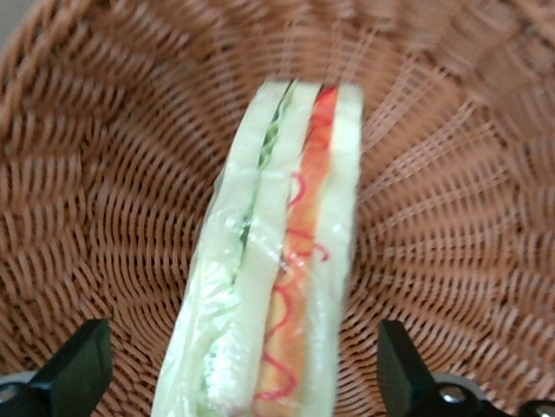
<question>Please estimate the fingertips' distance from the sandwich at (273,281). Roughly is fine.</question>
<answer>3 cm</answer>
